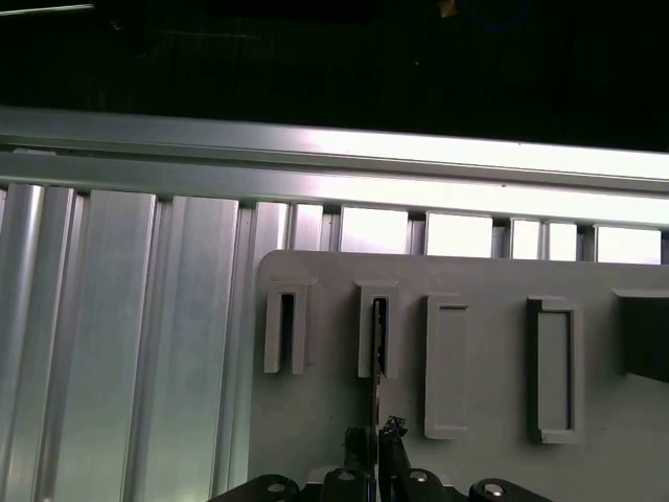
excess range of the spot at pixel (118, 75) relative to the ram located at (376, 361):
81.8 centimeters
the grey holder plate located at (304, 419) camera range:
18.0 centimeters
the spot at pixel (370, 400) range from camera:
18.0 centimeters
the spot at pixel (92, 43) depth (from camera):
98.1 centimeters
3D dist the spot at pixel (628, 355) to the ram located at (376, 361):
11.0 centimeters
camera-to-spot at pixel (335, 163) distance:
19.3 centimeters
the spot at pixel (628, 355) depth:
17.5 centimeters
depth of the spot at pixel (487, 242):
19.1 centimeters
